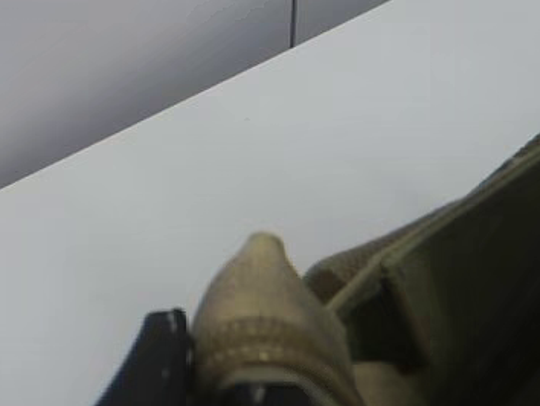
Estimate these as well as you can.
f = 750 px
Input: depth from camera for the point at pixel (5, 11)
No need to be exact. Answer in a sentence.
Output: Along the camera's viewing axis, the point at pixel (5, 11) is 46 centimeters out.
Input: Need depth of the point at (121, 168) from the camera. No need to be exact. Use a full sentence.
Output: The camera's distance to the point at (121, 168) comes out to 48 centimeters.
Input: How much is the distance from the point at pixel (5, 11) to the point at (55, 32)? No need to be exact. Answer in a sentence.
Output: In the real scene, the point at pixel (5, 11) and the point at (55, 32) are separated by 4 centimeters, point to point.
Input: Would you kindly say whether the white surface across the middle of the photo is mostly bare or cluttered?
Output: Mostly bare
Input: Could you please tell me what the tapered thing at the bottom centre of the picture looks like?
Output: A blurry tan, rounded-tipped object
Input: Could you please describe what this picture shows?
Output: A blurry close-up shows a plain white surface with a pale grey area beyond it, a tapered tan object at the bottom, and a dark olive-brown object at the right.
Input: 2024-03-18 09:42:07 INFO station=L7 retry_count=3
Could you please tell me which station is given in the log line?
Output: The station given in the log line is L7.
